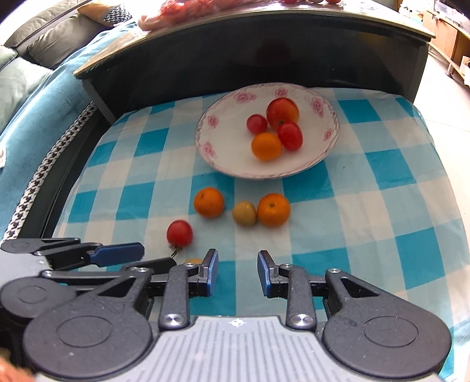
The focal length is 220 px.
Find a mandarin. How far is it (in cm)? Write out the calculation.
Location: (208, 203)
Edges: (196, 194), (223, 211)
Size in pixels = sqrt((223 - 196)^2 + (211 - 194)^2) = 32 px
Physical size ≈ 3.3 cm
Distance from the camera = focal length * physical size / size in pixels = 220 * 3.3 / 32 = 22.7 cm
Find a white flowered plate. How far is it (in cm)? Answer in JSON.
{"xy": [224, 138], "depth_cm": 28.4}
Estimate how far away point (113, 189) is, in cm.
29.4
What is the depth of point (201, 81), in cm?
33.1
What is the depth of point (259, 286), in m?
0.195
